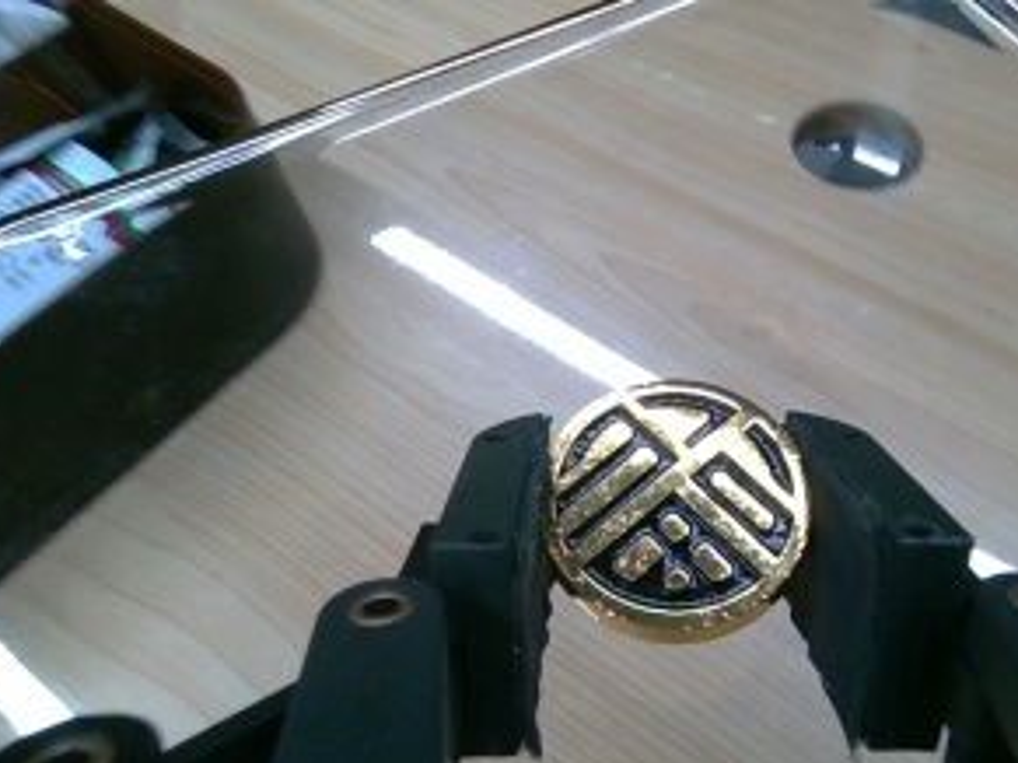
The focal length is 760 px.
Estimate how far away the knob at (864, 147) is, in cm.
28.9
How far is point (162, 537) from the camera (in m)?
0.227
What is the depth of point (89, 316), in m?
0.202
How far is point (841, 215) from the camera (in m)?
0.276
